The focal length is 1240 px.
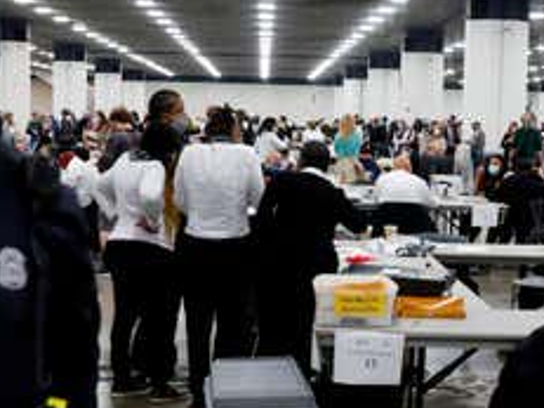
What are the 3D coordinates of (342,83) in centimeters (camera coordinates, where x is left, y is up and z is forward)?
(-307, 514, 5416)

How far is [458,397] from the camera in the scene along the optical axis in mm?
6968

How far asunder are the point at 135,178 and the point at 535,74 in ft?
143

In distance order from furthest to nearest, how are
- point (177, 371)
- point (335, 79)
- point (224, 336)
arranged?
1. point (335, 79)
2. point (177, 371)
3. point (224, 336)

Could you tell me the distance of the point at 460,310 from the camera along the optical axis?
201 inches

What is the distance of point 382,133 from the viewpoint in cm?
2496

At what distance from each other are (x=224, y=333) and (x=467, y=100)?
659 inches

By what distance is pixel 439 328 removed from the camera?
192 inches

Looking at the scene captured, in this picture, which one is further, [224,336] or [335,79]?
[335,79]

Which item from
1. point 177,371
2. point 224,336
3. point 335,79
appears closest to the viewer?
point 224,336

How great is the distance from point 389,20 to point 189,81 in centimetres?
2963

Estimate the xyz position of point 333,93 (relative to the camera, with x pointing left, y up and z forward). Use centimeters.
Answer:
(-288, 511, 5844)

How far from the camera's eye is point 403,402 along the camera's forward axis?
22.1ft

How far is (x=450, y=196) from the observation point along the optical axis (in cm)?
1267

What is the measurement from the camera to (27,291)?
5.82ft

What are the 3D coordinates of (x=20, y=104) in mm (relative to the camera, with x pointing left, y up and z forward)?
(5619, 2180, 29012)

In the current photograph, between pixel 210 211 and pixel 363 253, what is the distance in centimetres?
101

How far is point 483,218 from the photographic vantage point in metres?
10.3

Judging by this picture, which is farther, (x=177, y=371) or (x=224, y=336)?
(x=177, y=371)

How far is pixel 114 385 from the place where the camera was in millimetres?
7103

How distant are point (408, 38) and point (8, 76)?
957 centimetres

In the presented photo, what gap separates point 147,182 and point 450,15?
2205 cm
